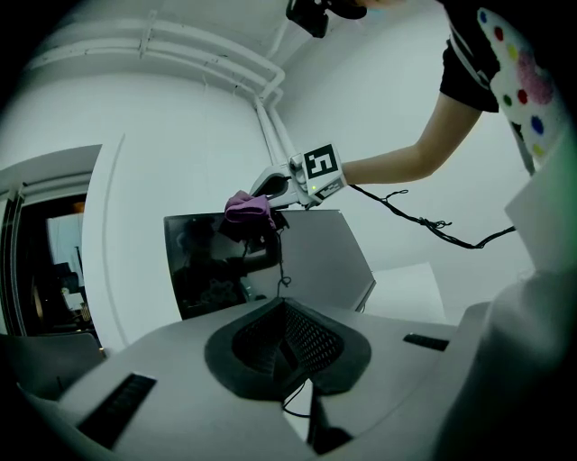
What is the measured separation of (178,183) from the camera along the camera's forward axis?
1.762 ft

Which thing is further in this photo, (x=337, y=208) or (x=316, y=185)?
(x=337, y=208)

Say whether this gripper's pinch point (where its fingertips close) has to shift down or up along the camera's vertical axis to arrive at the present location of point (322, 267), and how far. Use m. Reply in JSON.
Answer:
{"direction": "down", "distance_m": 0.049}

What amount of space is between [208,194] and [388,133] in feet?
4.039

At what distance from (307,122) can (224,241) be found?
1.426m

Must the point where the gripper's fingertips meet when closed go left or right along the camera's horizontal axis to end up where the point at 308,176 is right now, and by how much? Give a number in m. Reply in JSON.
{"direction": "right", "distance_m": 0.029}

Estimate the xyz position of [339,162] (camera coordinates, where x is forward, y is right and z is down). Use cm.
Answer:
(19.7, 8.4, -10.9)

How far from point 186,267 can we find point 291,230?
0.249m

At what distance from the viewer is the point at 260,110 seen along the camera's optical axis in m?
1.155

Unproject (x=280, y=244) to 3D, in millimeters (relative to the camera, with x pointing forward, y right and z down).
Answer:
(312, -14, 33)

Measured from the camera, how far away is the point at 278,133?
1266 mm

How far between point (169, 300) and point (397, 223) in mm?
1290

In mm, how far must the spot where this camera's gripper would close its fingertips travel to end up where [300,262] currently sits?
214

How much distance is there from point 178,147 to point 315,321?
94.7 cm

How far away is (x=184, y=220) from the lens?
0.676ft

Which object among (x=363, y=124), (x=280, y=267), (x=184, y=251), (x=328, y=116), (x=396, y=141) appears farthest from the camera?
(x=328, y=116)

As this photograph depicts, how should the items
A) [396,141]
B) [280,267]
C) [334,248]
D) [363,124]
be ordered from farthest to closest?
[363,124] → [396,141] → [334,248] → [280,267]

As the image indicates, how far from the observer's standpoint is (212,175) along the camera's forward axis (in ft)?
2.207

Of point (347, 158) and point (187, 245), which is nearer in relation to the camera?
point (187, 245)

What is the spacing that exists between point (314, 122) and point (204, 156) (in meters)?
1.030

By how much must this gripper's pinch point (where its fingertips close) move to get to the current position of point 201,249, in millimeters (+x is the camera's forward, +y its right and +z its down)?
(95, -151, -21)

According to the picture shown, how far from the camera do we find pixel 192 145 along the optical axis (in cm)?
62.6

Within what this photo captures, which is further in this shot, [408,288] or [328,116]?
[328,116]

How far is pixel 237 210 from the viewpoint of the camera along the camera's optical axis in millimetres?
243

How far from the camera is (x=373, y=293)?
621 millimetres

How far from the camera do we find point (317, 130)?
1.064 m

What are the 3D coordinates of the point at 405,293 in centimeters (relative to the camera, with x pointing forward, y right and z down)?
(48.2, 55.3, 29.9)
